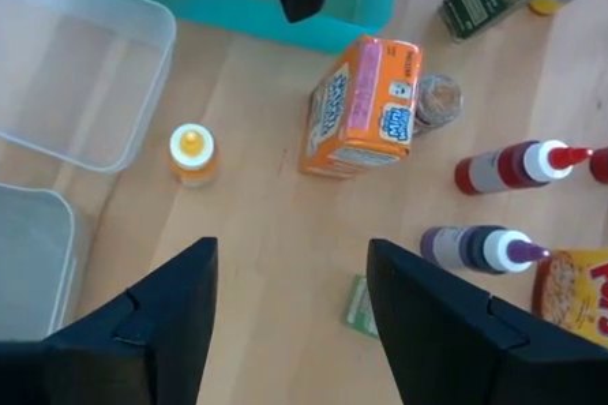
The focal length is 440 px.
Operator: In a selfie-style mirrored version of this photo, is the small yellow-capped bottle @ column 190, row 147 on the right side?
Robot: Yes.
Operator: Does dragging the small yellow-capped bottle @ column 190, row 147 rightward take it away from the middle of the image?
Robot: No.
